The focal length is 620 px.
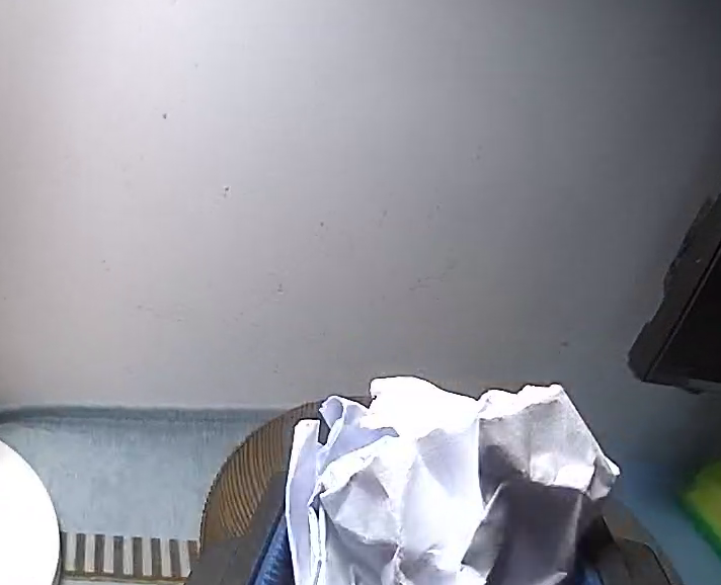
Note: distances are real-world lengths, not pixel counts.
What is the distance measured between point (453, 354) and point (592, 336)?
11.7 cm

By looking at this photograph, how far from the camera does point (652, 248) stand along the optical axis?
1.363ft

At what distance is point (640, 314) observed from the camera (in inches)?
17.57

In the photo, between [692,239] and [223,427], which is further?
[223,427]

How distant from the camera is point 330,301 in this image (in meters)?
0.36

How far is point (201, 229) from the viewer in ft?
1.04

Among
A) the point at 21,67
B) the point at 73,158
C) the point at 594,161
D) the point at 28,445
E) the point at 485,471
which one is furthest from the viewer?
the point at 594,161

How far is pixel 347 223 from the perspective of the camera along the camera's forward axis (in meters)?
0.34

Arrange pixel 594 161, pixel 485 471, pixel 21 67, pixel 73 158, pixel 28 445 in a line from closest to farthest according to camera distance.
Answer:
pixel 485 471
pixel 21 67
pixel 73 158
pixel 28 445
pixel 594 161

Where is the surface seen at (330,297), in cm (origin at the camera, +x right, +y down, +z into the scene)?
(-1.7, 0.3, 36.2)

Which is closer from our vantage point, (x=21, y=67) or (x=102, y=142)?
(x=21, y=67)

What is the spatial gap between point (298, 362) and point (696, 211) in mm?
303

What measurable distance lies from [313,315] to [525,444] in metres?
0.29

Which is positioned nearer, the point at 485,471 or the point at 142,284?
the point at 485,471

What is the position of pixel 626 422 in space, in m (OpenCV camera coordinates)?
(0.238, 0.116, 0.515)

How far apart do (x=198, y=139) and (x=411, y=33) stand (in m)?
0.12

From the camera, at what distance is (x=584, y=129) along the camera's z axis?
35.0 centimetres

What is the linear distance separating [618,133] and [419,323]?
175mm

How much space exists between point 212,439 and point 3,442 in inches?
5.18

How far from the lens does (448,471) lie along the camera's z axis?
3.12 inches

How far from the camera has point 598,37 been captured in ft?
1.05

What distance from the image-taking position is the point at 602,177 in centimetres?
37.1

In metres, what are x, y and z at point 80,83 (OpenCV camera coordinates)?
(-0.133, -0.099, 0.262)
